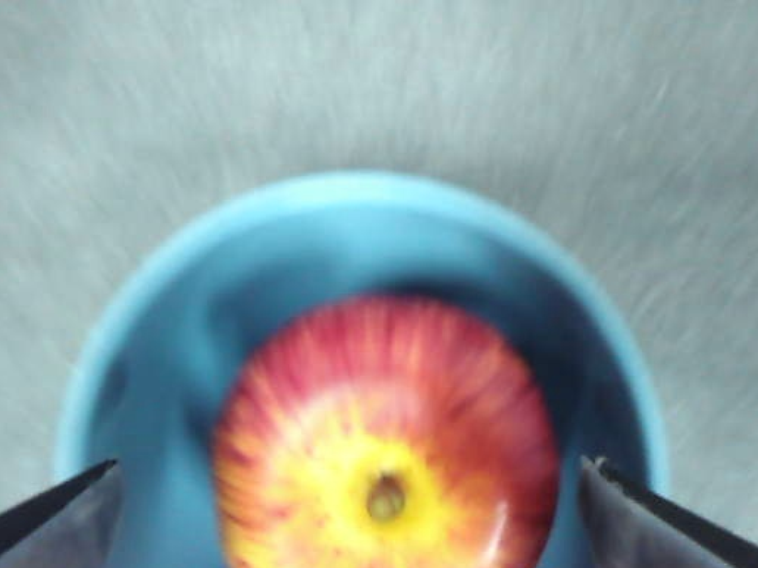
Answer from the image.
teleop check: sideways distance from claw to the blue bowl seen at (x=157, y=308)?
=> I'd say 4.3 centimetres left.
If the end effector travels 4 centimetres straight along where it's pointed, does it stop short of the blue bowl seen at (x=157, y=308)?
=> No
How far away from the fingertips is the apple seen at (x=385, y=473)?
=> Looks like 1.1 centimetres.
